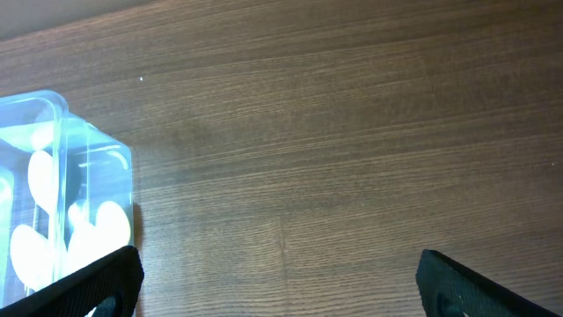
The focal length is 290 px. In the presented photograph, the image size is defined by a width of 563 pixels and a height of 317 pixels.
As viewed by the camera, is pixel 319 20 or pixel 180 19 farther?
pixel 180 19

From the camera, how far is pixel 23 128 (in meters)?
0.25

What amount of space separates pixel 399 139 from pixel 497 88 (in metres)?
0.10

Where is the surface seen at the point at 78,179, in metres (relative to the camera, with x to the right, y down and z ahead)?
(-0.211, 0.023, 0.298)

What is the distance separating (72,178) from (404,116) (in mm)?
345

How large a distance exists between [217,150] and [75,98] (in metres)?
0.19

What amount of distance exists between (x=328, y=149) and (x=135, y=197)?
199mm

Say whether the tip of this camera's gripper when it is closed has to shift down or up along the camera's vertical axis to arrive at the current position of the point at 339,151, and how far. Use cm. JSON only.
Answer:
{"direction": "up", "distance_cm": 4.0}

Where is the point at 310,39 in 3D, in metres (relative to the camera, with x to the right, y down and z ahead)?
(0.034, -0.127, 0.306)

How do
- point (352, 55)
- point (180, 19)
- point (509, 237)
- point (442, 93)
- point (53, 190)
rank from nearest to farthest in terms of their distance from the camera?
point (53, 190) → point (509, 237) → point (442, 93) → point (352, 55) → point (180, 19)

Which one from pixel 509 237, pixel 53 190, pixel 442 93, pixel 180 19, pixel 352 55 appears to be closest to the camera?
pixel 53 190

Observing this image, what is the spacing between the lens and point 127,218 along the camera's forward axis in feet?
0.90

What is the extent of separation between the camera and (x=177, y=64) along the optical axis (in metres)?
0.32

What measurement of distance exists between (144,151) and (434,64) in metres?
0.31

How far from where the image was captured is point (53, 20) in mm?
353

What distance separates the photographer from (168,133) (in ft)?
0.98

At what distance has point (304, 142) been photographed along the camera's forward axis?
27.8 centimetres

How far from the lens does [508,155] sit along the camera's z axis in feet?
0.82

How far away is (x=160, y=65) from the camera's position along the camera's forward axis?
12.66 inches

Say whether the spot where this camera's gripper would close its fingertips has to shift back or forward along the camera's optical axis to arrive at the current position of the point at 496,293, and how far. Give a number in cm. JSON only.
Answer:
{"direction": "back", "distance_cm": 3.1}

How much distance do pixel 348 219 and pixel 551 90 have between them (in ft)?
0.73

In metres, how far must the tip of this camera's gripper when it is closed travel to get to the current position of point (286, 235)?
0.17

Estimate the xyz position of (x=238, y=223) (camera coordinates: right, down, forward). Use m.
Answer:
(-0.037, 0.061, 0.267)

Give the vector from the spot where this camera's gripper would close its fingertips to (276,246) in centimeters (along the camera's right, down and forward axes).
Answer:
(-0.2, 4.6, 16.2)

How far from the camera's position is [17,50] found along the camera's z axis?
0.35m

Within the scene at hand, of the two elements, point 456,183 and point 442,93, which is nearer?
point 456,183
